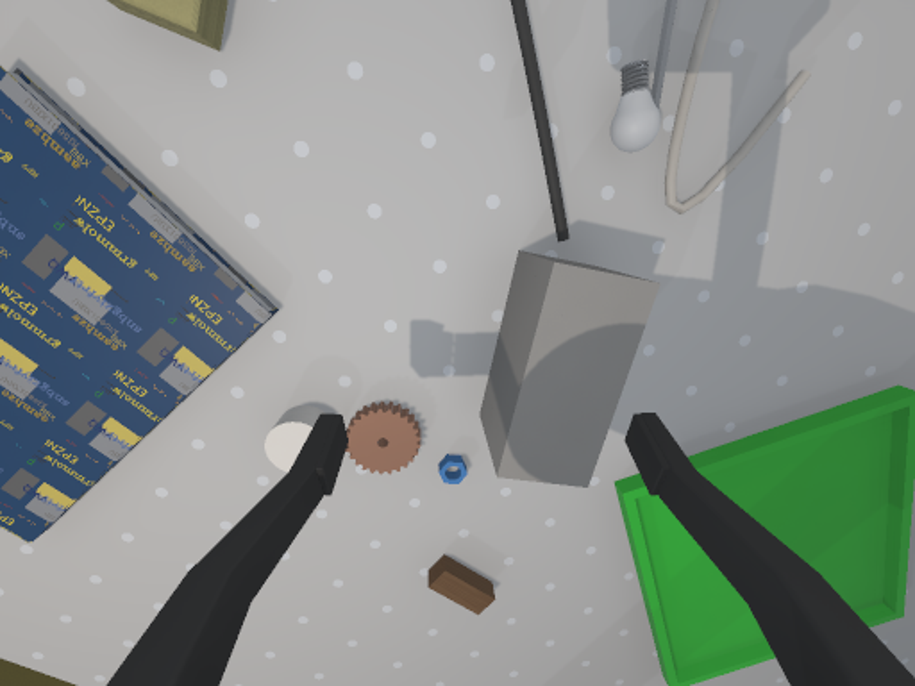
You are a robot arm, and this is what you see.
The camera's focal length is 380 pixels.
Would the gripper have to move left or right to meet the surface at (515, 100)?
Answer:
Right
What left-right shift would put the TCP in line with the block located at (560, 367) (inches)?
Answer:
Right: 1.3 inches
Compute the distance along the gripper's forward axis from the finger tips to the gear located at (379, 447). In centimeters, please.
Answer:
5.1 centimeters
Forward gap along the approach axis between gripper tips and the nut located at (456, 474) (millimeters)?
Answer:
54 millimeters
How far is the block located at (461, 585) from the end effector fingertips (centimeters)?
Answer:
17.9 centimeters
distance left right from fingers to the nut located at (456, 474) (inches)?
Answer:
Left: 0.5 inches
